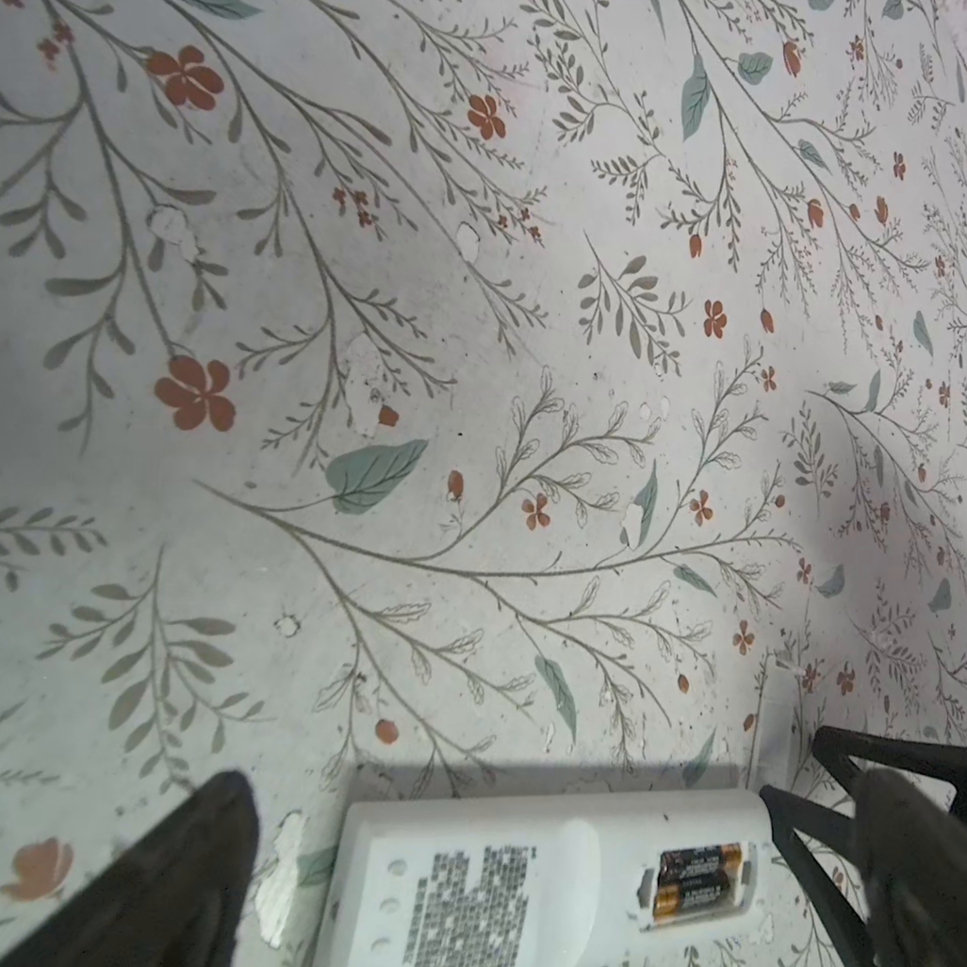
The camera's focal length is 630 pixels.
toward the loose pale bay cover @ x=774, y=737, the camera-relative depth direction for the remote control: farther
In the image, the sideways direction away from the remote control for the gripper is right.
As viewed by the camera, the loose pale bay cover @ x=774, y=737 sits, relative to the gripper fingers, on the right.
